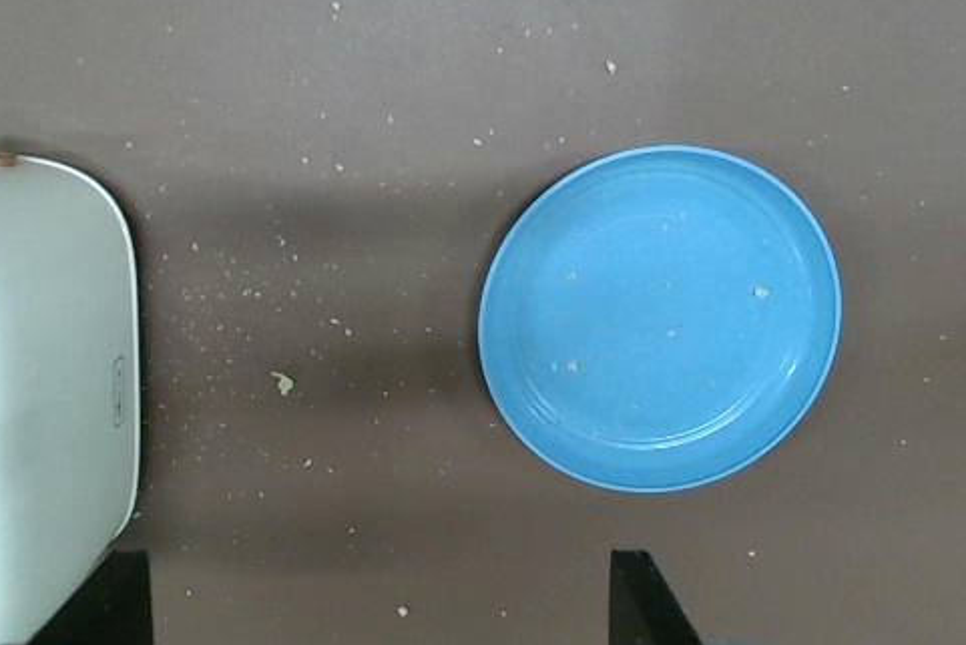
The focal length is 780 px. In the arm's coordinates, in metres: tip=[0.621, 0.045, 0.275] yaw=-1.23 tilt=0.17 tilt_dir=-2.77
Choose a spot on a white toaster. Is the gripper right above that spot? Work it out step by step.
White toaster: pixel (3, 384)
Going straight down, the gripper lands at: (411, 256)
Offset right in the image ≈ -0.154 m
Offset up in the image ≈ -0.011 m
Image right, in the arm's axes = (cos(yaw), sin(yaw)) = (cos(-1.23), sin(-1.23)) = (0.334, -0.942)
Image up, in the arm's axes = (-sin(yaw), cos(yaw)) = (0.942, 0.334)
Move = offset right · image right + offset up · image up = -0.154 · (0.334, -0.942) + (-0.011) · (0.942, 0.334) = (-0.062, 0.141) m
Target = tip + move = (0.621, 0.045) + (-0.062, 0.141) = (0.559, 0.186) m
Distance to move = √((-0.062)² + 0.141²) = 0.154 m
Lined up (within 0.02 m)? 0.154 ≥ 0.02, so no
